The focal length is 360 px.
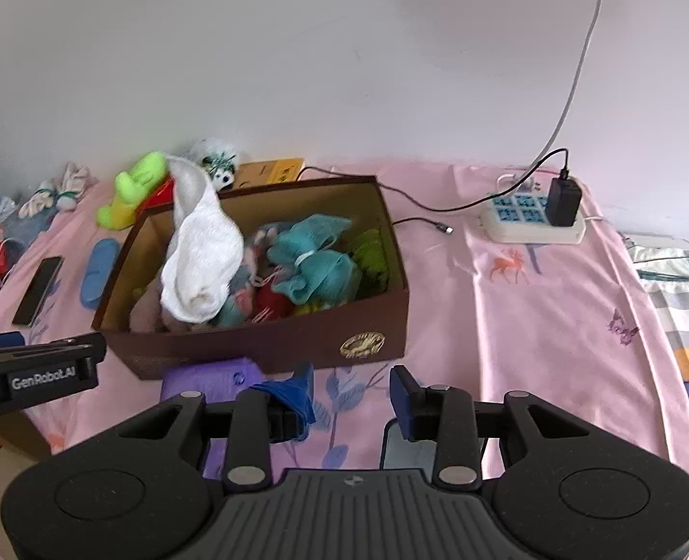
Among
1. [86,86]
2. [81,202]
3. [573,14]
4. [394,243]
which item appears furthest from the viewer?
[81,202]

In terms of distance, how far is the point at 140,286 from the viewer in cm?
39.9

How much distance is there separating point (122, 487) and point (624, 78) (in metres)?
0.814

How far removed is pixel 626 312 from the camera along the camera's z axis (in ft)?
1.238

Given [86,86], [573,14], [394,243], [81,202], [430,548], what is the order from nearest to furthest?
[430,548] < [394,243] < [573,14] < [86,86] < [81,202]

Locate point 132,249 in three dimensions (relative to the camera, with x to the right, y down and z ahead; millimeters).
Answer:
(-264, -38, 390)

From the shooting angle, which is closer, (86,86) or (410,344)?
(410,344)

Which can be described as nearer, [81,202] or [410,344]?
[410,344]

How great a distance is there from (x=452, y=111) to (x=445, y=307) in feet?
1.230

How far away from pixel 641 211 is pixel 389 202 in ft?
2.176

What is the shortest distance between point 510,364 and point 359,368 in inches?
6.53

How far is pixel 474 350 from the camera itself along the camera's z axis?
0.369m

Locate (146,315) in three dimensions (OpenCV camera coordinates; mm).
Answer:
(-208, 36, 335)

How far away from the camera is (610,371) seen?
32.7cm

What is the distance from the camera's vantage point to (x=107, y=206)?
64.1cm

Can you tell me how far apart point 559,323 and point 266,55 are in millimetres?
608

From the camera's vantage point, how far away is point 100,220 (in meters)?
0.584

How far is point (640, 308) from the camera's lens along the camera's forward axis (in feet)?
1.244

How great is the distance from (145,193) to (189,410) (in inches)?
25.56

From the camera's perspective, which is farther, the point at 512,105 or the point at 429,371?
the point at 512,105

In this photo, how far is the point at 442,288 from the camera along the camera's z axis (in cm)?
44.2

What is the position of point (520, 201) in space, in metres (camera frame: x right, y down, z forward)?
(0.275, -0.125, 0.509)

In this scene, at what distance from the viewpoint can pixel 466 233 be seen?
1.637 ft
